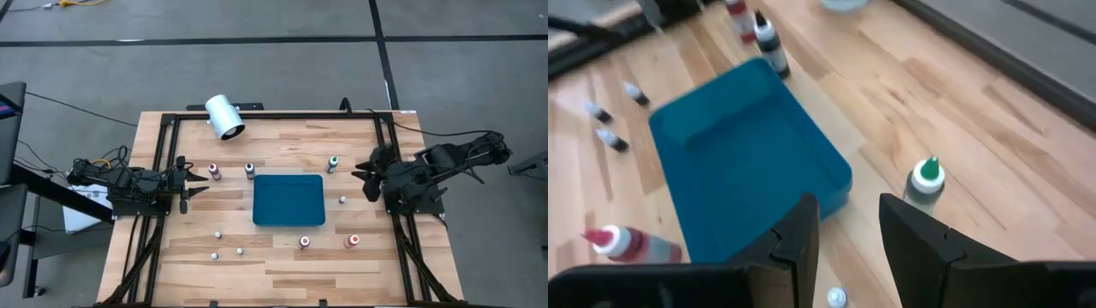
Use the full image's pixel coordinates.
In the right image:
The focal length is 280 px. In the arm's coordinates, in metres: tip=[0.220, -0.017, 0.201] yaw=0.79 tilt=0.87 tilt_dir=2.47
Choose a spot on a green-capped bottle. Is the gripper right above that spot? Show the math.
Green-capped bottle: at (924, 179)
Going straight down, the gripper lands at: (859, 272)
Offset right in the image ≈ 0.063 m
Offset up in the image ≈ 0.066 m
Image right, in the arm's axes = (cos(yaw), sin(yaw)) = (cos(0.79), sin(0.79)) = (0.704, 0.710)
Image up, in the arm's axes = (-sin(yaw), cos(yaw)) = (-0.710, 0.704)
Move = offset right × image right + offset up × image up = 0.063 × (0.704, 0.710) + 0.066 × (-0.710, 0.704) = (-0.003, 0.091) m
New position = tip + move = (0.220, -0.017) + (-0.003, 0.091) = (0.217, 0.074) m
Length of the move = √((-0.003)² + 0.091²) = 0.091 m
Lined up (within 0.02 m)? 0.091 ≥ 0.02, so no
